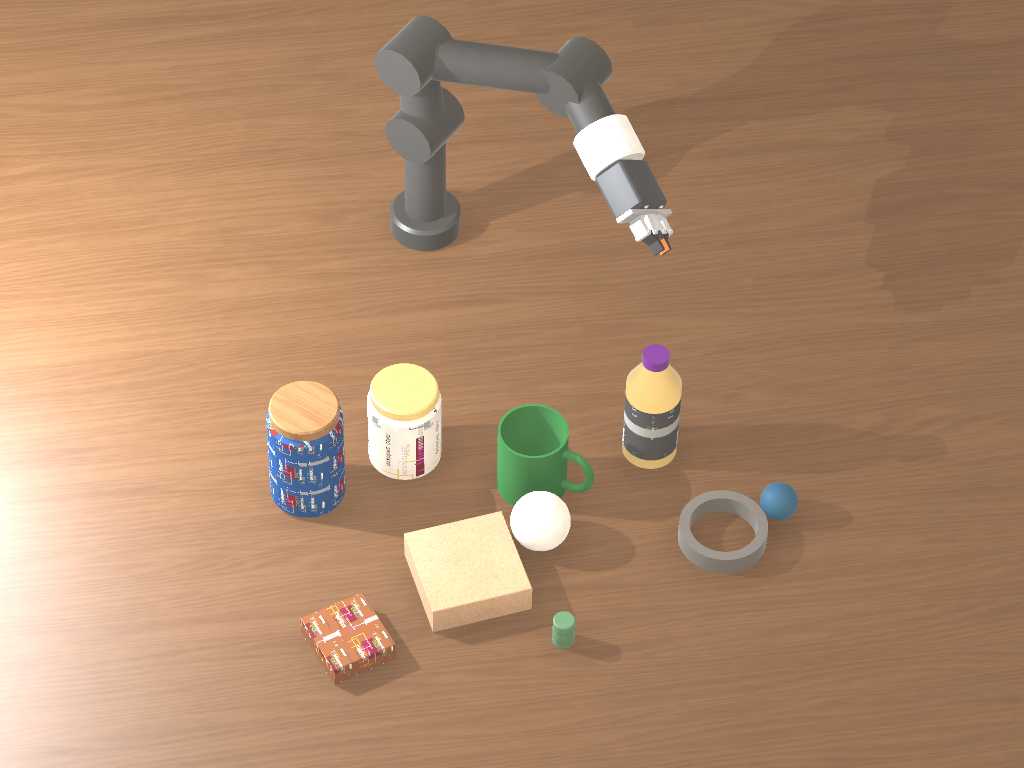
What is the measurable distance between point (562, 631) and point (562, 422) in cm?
25.4

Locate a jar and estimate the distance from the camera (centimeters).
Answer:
(404, 421), 359.0 centimeters

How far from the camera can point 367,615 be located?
3507mm

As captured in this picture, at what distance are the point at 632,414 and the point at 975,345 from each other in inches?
18.01

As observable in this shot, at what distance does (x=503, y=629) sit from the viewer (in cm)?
353.1

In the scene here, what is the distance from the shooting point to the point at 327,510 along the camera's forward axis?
3.622m

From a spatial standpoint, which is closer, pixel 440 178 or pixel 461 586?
pixel 461 586

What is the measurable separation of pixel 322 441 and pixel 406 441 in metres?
0.117

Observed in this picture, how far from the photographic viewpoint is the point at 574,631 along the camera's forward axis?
3.504 m

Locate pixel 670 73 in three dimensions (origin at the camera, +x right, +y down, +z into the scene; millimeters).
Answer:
(201, -393, 4110)

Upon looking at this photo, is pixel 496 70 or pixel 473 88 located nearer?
pixel 496 70

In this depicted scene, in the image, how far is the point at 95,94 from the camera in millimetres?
4068

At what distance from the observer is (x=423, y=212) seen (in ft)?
12.698

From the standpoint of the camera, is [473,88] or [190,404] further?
[473,88]

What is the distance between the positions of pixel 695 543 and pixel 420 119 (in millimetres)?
597

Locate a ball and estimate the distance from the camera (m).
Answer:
(779, 501), 3.606 m

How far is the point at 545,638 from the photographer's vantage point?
11.562ft

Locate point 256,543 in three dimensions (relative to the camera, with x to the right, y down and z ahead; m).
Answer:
(-0.283, 0.177, 3.603)

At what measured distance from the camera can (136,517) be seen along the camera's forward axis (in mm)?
3625
